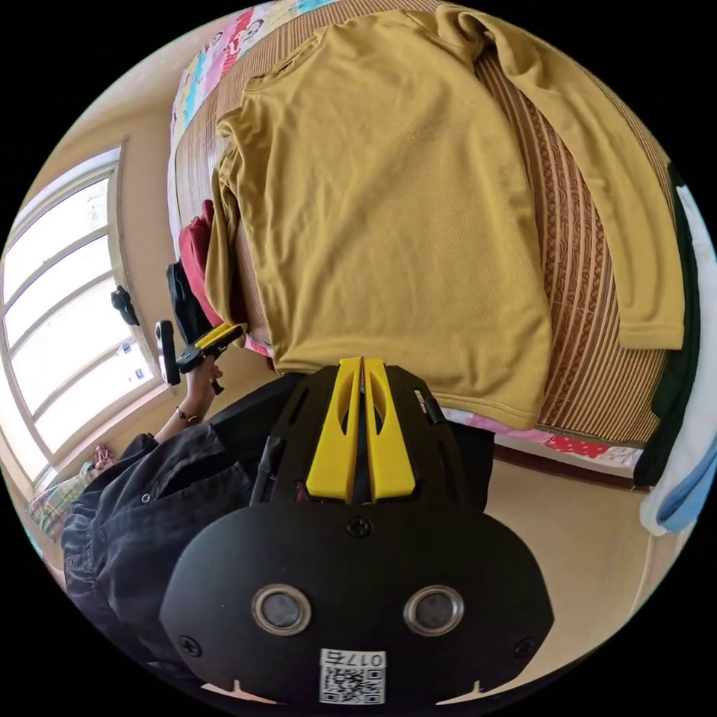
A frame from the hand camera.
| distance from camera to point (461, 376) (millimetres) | 268 |
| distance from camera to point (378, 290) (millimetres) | 296 |
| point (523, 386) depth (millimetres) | 209 |
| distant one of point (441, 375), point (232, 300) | point (232, 300) |
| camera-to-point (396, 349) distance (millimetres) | 317 |
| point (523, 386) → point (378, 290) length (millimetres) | 236 |
